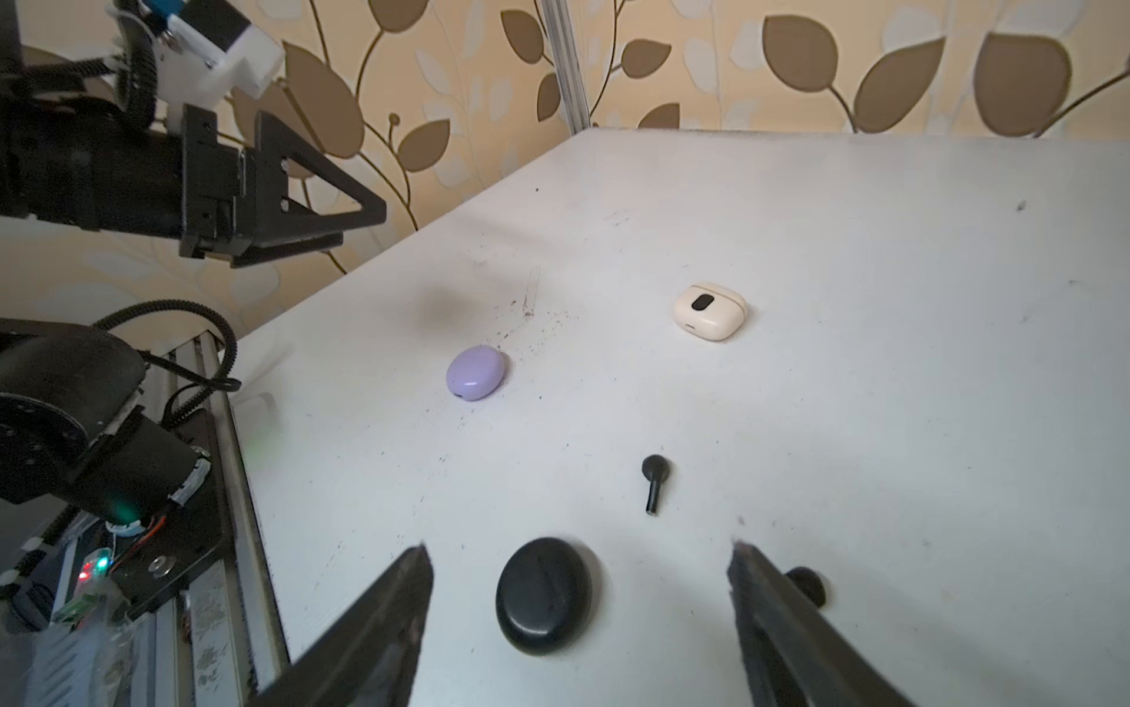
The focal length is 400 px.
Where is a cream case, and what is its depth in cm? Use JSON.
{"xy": [709, 311], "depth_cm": 30.0}
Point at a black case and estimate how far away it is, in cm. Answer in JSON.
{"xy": [544, 594], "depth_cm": 19.2}
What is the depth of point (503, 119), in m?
0.746
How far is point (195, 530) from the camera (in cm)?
28.8
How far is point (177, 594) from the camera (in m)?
0.267
